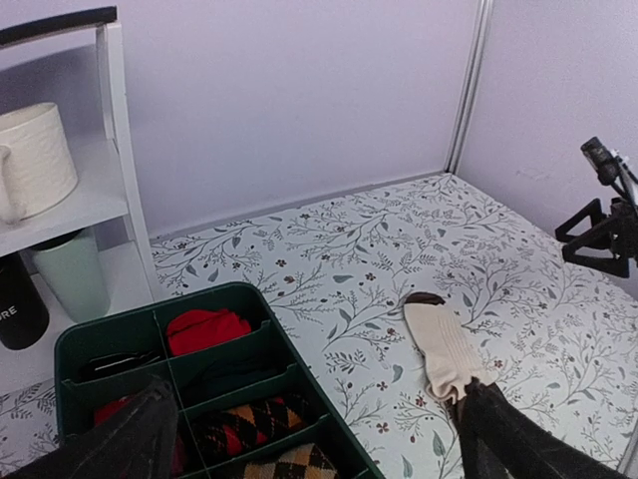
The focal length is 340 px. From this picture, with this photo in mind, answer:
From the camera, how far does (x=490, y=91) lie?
2.567 ft

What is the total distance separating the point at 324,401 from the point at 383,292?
25.9cm

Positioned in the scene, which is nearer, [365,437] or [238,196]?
[365,437]

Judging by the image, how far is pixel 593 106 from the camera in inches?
21.82

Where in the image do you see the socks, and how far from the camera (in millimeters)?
(444, 344), 412 millimeters

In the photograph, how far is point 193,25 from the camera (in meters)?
0.42

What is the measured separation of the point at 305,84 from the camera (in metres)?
0.58

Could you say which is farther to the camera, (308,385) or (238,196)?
(238,196)

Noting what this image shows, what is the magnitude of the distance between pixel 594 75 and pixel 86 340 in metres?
1.01

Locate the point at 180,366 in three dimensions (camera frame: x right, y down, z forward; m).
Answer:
(-0.135, 0.132, 0.305)

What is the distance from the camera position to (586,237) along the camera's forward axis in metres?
0.27

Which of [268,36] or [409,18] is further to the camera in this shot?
[409,18]

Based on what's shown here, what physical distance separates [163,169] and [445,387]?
518 millimetres

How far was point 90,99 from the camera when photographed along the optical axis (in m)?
0.39

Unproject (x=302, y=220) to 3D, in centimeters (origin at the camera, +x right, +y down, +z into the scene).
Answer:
(-2.5, -2.8, 64.6)

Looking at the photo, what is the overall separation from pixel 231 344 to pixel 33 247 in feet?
0.77

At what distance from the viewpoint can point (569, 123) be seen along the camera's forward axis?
0.62 metres

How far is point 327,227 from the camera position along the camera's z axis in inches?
24.88
